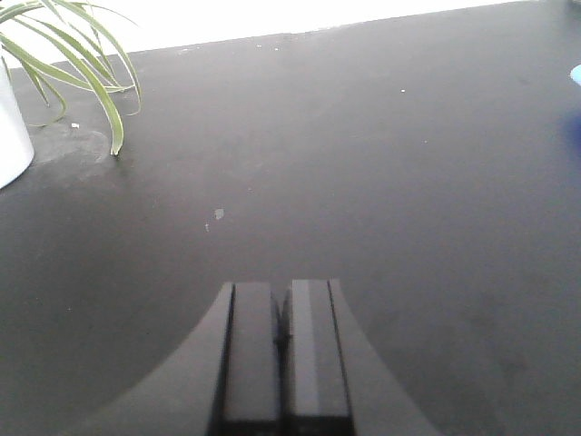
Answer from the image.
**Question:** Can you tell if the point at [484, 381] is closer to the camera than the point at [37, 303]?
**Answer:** yes

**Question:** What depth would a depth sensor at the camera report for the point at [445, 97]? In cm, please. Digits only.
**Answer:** 48.9

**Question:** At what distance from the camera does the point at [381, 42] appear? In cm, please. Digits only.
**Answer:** 64.9

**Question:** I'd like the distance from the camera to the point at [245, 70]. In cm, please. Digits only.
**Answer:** 63.8

